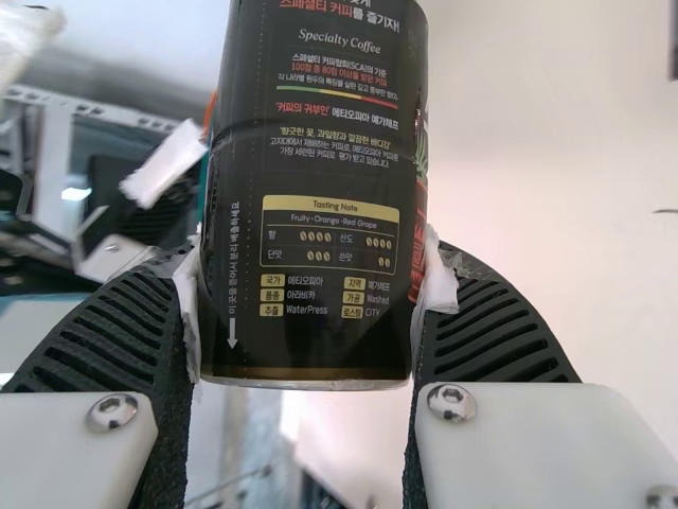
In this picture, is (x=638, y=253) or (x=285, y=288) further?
(x=638, y=253)

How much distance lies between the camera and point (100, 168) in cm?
104.7

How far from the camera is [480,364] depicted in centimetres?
7.7

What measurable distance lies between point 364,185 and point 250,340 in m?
0.043

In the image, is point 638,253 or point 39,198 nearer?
point 638,253

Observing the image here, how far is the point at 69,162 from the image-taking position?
93.7 centimetres

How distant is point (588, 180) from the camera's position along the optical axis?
24.8cm

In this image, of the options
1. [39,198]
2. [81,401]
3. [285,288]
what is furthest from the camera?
[39,198]

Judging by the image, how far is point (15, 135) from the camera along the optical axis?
2.918 feet

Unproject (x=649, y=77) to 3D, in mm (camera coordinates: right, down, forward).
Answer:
(169, -96, 224)

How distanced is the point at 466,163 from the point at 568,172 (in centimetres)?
8.1

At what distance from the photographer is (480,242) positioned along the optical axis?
309mm

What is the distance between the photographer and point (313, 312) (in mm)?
90

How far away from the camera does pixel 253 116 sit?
0.096 metres

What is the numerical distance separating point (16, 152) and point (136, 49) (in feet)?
1.132

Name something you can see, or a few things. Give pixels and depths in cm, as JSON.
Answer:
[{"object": "bottle", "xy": [319, 202], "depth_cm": 9.3}]

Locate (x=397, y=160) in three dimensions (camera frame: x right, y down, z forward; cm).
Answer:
(1.4, -2.2, 10.0)
